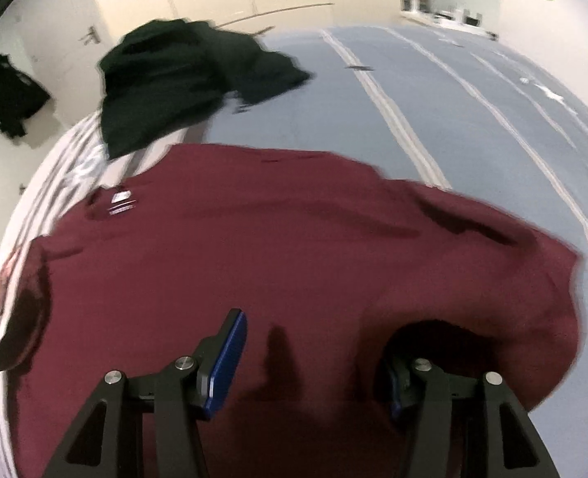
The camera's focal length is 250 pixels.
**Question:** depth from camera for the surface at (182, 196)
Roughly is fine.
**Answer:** 9 inches

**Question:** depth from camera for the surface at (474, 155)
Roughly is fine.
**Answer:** 8 inches

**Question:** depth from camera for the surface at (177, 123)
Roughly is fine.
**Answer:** 13 inches

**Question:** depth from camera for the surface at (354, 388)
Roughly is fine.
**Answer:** 5 inches

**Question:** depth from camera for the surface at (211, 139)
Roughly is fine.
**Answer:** 11 inches

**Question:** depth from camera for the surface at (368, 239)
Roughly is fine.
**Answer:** 7 inches

